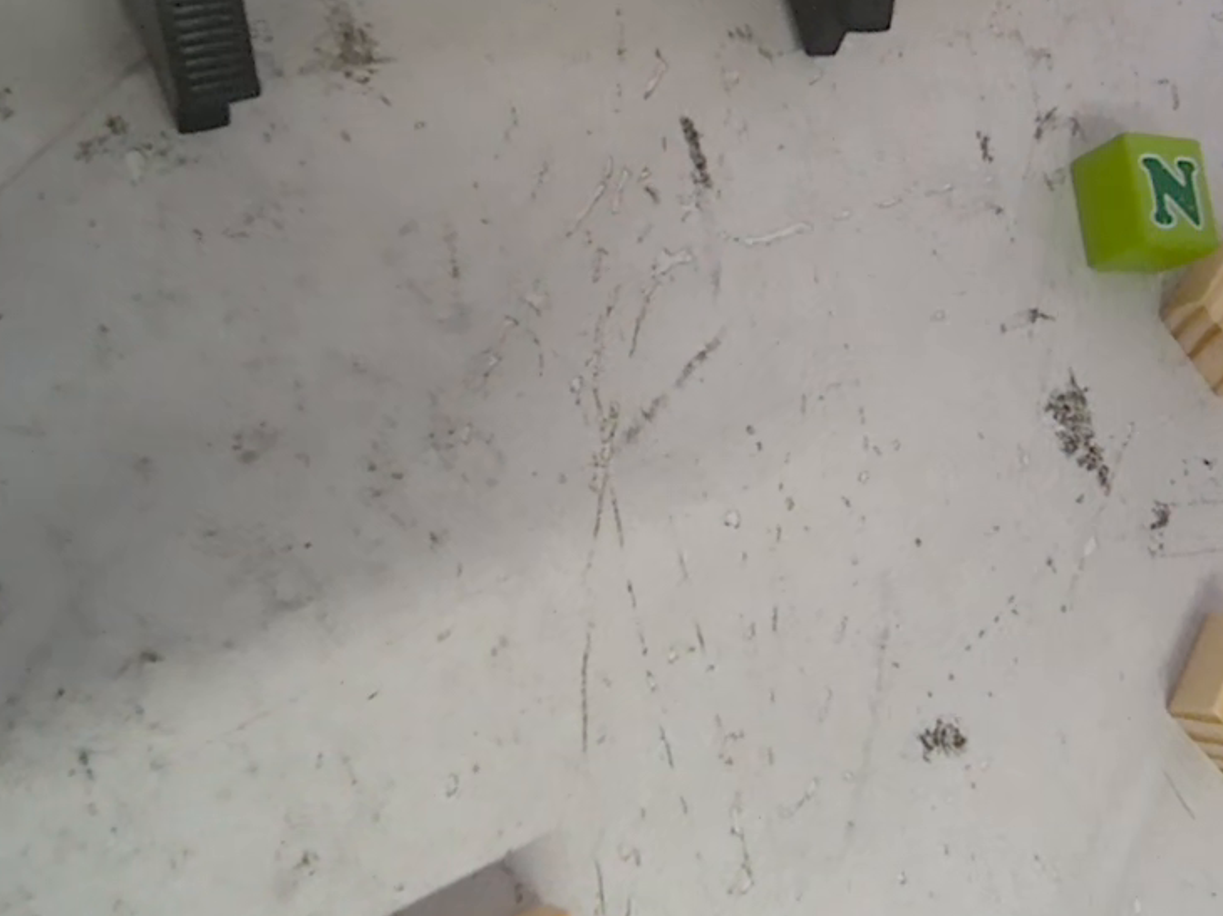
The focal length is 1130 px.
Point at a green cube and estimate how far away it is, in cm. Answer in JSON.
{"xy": [1150, 225], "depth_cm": 28.6}
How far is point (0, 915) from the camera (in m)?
0.166
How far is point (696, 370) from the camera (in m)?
0.238
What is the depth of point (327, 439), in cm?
20.0
